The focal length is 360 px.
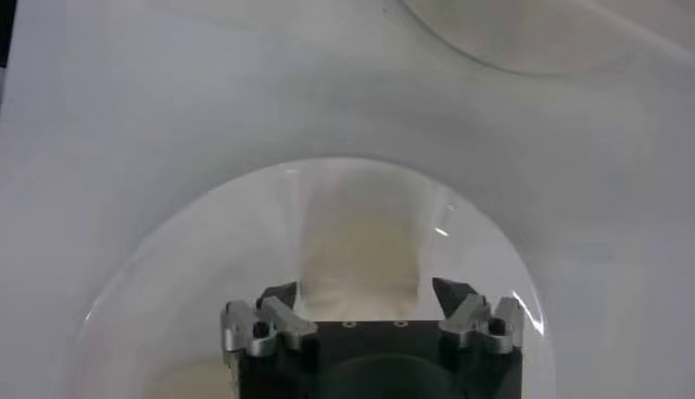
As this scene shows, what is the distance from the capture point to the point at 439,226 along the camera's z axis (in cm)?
24.4

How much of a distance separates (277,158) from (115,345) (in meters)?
0.15

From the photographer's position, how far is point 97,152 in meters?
0.22

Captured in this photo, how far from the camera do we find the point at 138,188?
0.22 metres

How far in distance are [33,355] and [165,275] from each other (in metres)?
0.09

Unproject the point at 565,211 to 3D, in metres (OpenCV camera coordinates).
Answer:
(0.173, 0.005, 0.286)

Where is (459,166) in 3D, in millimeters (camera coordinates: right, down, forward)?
(82, -30, 267)

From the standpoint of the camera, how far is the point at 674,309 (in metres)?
0.31

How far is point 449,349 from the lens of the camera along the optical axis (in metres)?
0.15

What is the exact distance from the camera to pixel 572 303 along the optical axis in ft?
0.95

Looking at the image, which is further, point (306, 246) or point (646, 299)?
point (646, 299)

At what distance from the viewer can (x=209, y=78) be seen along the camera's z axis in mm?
231

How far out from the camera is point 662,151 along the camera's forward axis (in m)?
0.31

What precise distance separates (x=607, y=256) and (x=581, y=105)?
0.13 metres

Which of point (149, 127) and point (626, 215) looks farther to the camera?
point (626, 215)

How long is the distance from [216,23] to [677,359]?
1.507ft

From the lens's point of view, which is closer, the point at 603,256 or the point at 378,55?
the point at 378,55

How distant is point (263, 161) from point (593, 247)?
0.892 feet

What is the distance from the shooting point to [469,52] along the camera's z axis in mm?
262

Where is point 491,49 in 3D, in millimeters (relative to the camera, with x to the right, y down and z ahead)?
(104, -116, 263)

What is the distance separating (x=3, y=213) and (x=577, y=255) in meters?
0.40
